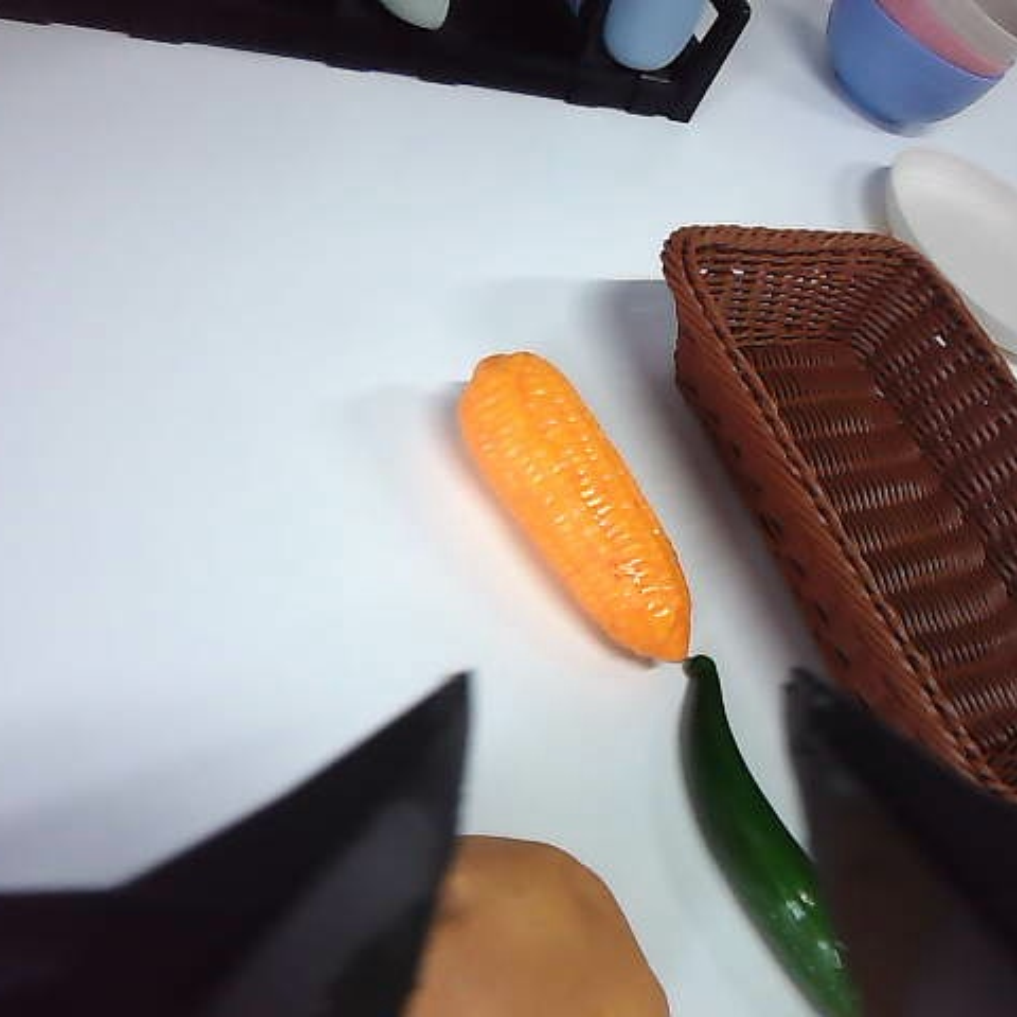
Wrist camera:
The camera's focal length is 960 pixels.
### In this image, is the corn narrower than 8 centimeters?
Yes.

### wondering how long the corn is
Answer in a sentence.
I make the corn about 13.6 centimeters.

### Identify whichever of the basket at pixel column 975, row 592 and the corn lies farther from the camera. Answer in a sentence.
I'd go with the basket.

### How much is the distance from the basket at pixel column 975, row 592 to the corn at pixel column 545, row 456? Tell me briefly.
Around 23.2 centimeters.

